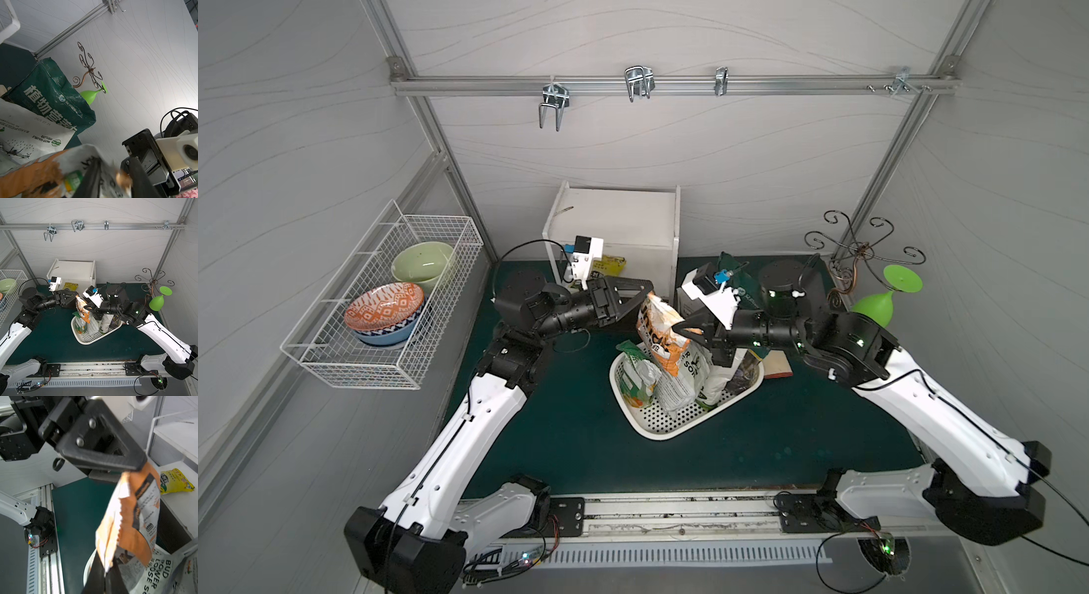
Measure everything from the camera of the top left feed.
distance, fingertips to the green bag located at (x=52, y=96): 0.252 m
